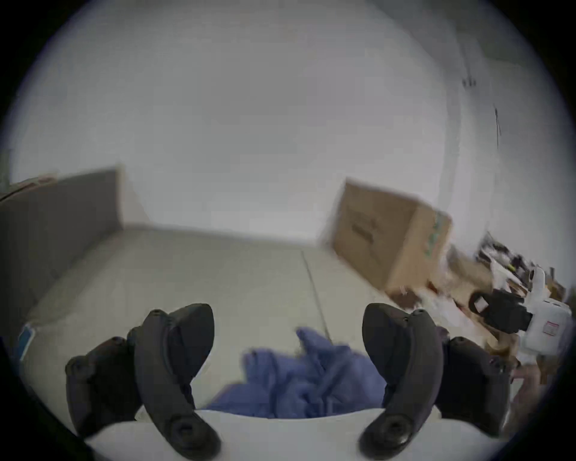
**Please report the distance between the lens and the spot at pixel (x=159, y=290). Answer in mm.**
506 millimeters

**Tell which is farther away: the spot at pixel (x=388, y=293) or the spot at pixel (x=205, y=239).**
The spot at pixel (x=205, y=239)

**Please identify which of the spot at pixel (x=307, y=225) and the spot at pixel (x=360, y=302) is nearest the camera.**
The spot at pixel (x=360, y=302)

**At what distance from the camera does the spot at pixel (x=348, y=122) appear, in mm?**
924 millimeters

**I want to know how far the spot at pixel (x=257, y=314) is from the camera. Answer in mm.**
554 millimeters

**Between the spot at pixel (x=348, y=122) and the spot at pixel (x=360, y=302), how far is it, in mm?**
1076 millimeters

